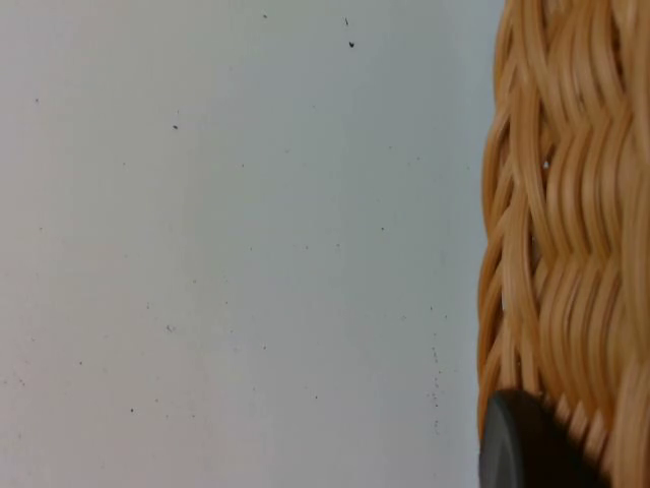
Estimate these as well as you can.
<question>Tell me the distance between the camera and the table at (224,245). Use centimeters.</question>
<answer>26.7 cm</answer>
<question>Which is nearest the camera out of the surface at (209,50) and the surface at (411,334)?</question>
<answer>the surface at (209,50)</answer>
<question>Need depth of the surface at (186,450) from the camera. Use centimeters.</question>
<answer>25.8 cm</answer>
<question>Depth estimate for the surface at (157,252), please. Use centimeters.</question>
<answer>25.5 cm</answer>
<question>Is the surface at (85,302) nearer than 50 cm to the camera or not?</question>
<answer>yes</answer>
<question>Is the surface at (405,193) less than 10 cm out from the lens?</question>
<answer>no</answer>
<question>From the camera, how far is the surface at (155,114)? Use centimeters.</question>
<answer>25.7 cm</answer>
